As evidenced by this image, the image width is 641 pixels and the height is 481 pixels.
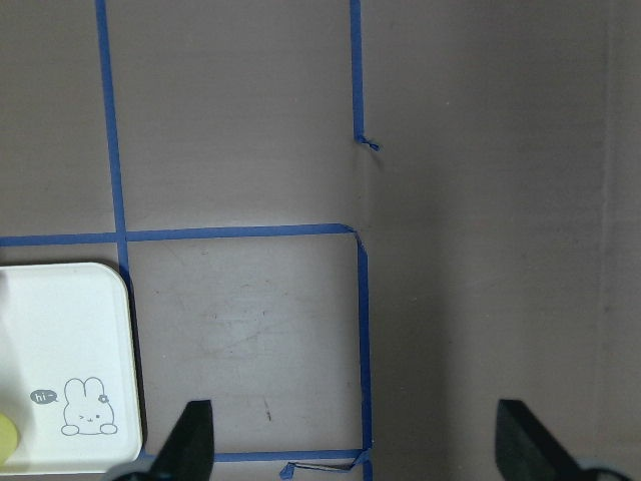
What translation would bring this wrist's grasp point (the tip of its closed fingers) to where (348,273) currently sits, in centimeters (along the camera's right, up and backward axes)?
(1.3, 2.7, -30.7)

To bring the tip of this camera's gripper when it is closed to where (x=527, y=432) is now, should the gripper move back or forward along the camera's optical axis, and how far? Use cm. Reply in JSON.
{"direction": "back", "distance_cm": 3.6}

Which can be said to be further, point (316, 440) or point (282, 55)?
point (316, 440)

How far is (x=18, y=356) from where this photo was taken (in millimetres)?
481

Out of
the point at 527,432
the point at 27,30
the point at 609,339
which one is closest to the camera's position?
the point at 527,432

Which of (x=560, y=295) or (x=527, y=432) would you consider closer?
(x=527, y=432)

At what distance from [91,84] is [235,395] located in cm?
34.0

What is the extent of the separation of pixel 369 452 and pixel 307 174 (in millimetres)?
297

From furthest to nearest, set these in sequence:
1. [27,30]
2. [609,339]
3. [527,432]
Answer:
[609,339], [27,30], [527,432]

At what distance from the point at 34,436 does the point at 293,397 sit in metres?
0.280

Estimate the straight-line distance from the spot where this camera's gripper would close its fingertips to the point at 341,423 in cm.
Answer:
35.3

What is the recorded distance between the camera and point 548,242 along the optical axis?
1.514 ft

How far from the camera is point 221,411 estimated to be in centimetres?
48.7

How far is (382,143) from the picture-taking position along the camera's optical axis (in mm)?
451

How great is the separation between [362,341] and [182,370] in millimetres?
188

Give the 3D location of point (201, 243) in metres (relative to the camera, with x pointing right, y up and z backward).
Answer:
(-0.121, -0.001, -0.465)

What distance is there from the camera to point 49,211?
0.463m

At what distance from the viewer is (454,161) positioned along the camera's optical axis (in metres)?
0.452

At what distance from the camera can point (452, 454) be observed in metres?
0.490

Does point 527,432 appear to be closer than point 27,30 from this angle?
Yes

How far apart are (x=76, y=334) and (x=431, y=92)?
16.91 inches

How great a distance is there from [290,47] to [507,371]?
38.8cm

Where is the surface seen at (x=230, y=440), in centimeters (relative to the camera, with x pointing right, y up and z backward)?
(-9.7, -20.9, -49.1)

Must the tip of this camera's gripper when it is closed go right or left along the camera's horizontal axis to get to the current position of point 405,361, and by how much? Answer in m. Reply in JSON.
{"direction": "right", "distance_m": 0.072}

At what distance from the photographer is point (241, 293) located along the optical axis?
47.1cm

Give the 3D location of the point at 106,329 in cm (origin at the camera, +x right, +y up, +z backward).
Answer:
(-22.1, -8.9, -47.5)

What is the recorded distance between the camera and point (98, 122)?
1.480 feet
